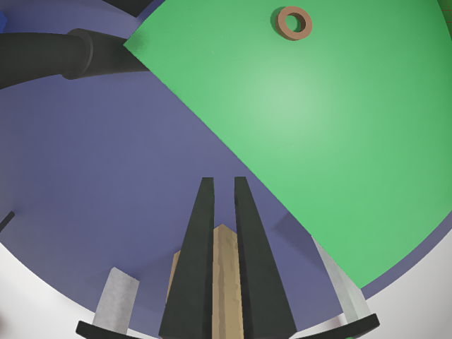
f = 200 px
the surface at (285, 70) or the surface at (110, 197) in front:
the surface at (285, 70)
foreground pick, the surface at (254, 143) vs the surface at (328, 203):
the surface at (254, 143)
farther of the surface at (338, 91) and the surface at (302, 270):
the surface at (302, 270)
camera-to-surface at (198, 132) distance:
96.5 cm
measured distance the surface at (328, 203) to the surface at (285, 70):
29.5 cm
